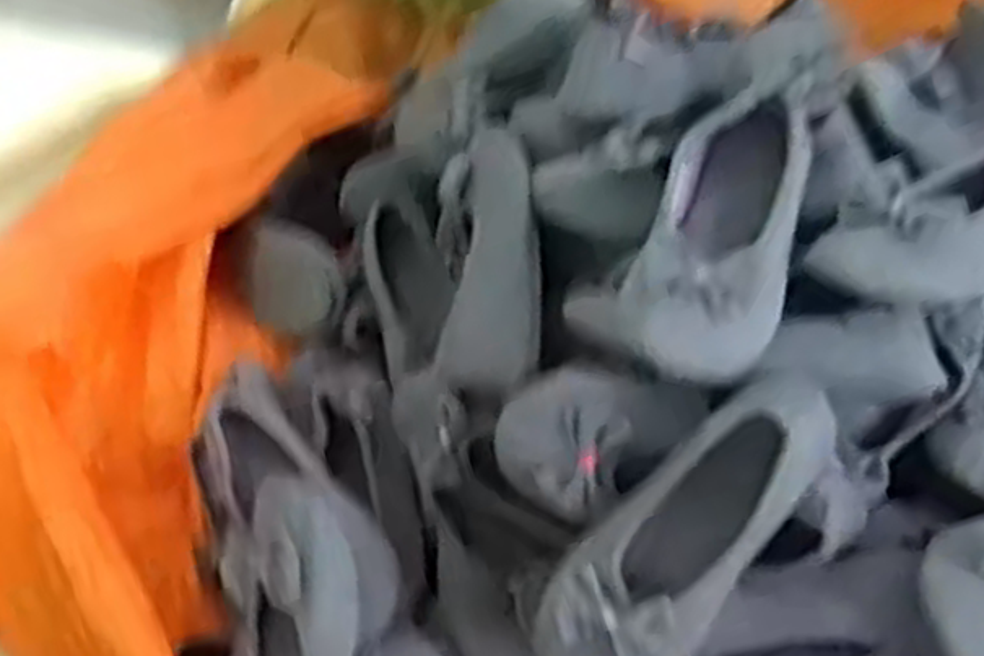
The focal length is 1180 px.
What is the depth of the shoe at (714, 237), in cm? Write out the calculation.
Opposite edges: (746, 91), (689, 381)
True span across the line of sight ≈ 19.4 cm
Span in pixels = √((746 - 689)² + (381 - 91)²) = 296 px
Distance from the camera = focal length × true span / span in pixels = 1180 × 19.4 / 296 = 77.3 cm
